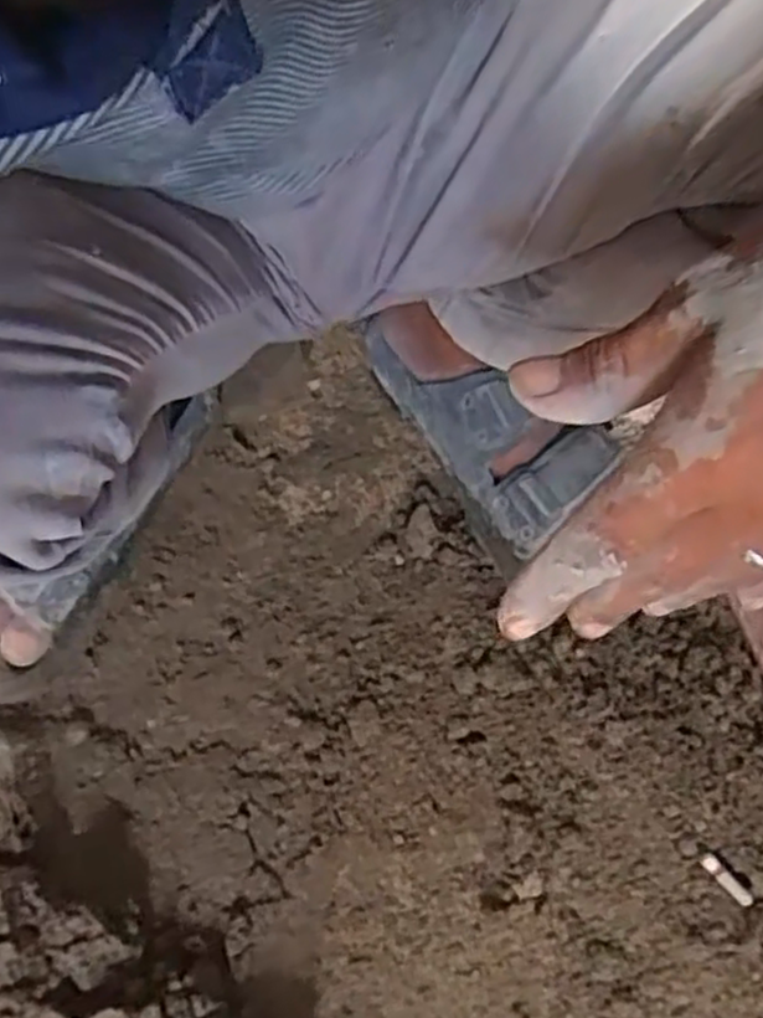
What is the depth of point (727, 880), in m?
0.504
